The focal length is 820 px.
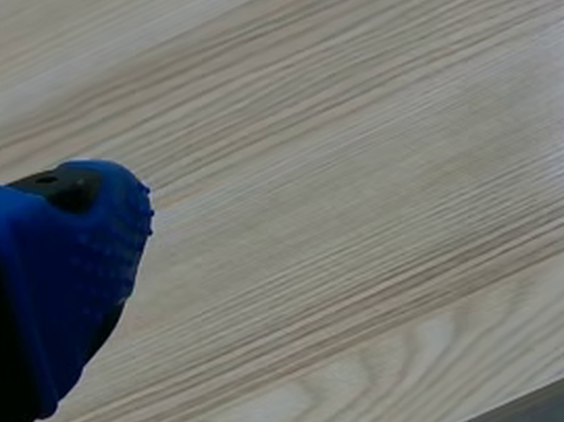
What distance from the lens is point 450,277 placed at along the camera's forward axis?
26.6 cm

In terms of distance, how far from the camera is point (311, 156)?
309 mm

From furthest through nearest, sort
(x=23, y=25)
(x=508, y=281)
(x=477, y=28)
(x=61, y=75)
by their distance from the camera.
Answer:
(x=23, y=25) > (x=61, y=75) > (x=477, y=28) > (x=508, y=281)

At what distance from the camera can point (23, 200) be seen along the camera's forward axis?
9.4cm

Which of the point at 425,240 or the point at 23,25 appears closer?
the point at 425,240

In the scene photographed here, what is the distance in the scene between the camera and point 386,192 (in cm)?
28.9

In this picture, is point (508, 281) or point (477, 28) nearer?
point (508, 281)

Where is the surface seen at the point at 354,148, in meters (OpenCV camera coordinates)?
(0.027, -0.023, 0.302)

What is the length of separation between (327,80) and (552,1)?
0.092m

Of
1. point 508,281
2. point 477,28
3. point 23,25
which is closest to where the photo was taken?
point 508,281

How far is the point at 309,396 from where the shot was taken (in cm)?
27.0

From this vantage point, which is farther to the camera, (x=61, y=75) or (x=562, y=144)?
(x=61, y=75)

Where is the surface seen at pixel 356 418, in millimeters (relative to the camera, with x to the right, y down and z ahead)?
(24, 65, 260)

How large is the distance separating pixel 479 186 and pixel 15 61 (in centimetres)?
23.5

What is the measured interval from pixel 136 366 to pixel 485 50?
170mm

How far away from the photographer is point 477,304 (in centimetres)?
25.9

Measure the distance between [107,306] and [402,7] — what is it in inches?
9.60

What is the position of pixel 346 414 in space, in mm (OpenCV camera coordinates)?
(21, 64, 262)

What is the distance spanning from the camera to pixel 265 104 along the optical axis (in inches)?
12.92

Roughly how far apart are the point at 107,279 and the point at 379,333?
0.175 m

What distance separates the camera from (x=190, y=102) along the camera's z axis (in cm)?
34.5

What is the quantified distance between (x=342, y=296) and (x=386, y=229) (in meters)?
0.027

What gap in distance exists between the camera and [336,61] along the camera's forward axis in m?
0.323
